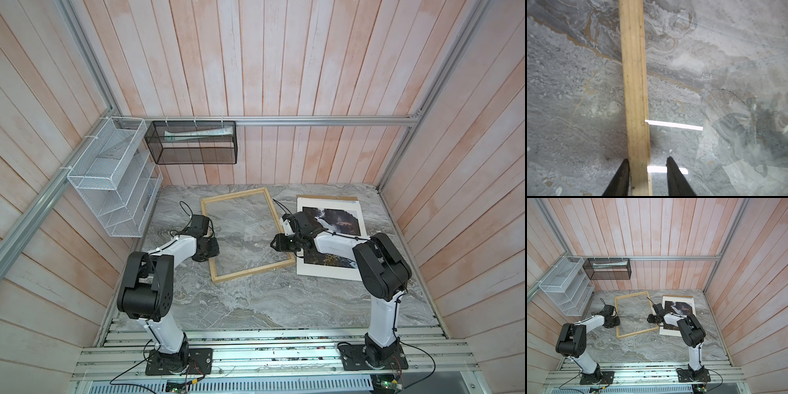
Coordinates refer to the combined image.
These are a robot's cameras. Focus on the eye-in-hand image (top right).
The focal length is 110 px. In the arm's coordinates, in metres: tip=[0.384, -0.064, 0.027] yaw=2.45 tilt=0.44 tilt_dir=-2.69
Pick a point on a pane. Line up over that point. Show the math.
Pane: pixel (647, 161)
Going straight down, the gripper lands at: (646, 165)
Offset right in the picture ≈ -0.001 m
Offset up in the picture ≈ 0.007 m
Picture right, in the arm's axes = (cos(yaw), sin(yaw)) = (cos(2.45), sin(2.45)) = (-0.770, 0.638)
Picture up, in the arm's axes = (-sin(yaw), cos(yaw)) = (-0.638, -0.770)
Move = offset right * picture right + offset up * picture up = -0.001 * (-0.770, 0.638) + 0.007 * (-0.638, -0.770) = (-0.004, -0.006) m
Target = tip + move = (0.384, -0.064) + (-0.004, -0.006) = (0.380, -0.070) m
Distance to move = sqrt((-0.004)^2 + (-0.006)^2) = 0.007 m
Lined up to begin with (within 0.02 m)? 0.007 < 0.02, so yes
